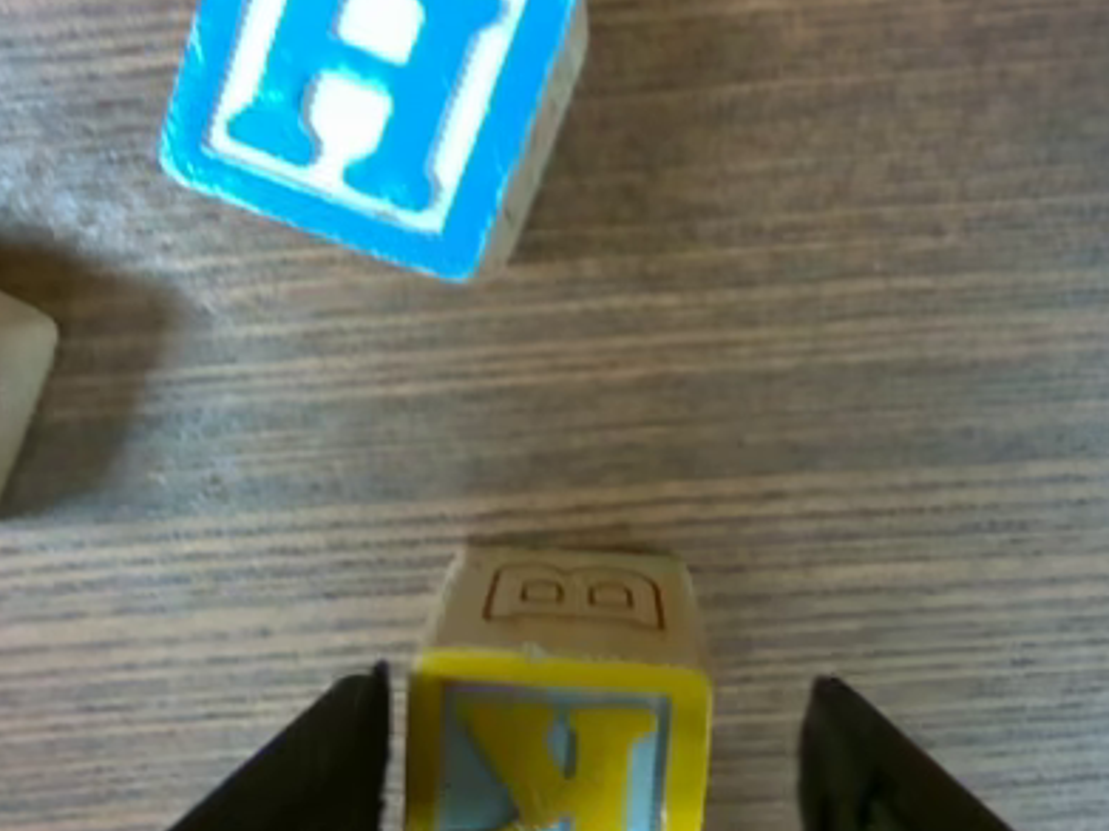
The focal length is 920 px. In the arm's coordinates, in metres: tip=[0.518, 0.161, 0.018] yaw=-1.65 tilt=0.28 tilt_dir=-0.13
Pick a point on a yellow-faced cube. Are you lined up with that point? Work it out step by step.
Yellow-faced cube: at (545, 724)
Going straight down, the gripper lands at: (593, 720)
Error right in the picture ≈ -0.004 m
Error up in the picture ≈ 0.004 m
Picture right, in the arm's axes = (cos(yaw), sin(yaw)) = (cos(-1.65), sin(-1.65)) = (-0.079, -0.997)
Picture up, in the arm's axes = (-sin(yaw), cos(yaw)) = (0.997, -0.079)
Move = error right * picture right + error up * picture up = -0.004 * (-0.079, -0.997) + 0.004 * (0.997, -0.079) = (0.004, 0.004) m
New position = tip + move = (0.518, 0.161) + (0.004, 0.004) = (0.522, 0.165) m
Distance to move = sqrt(0.004^2 + 0.004^2) = 0.006 m
Lined up (within 0.02 m)? 0.006 < 0.02, so yes
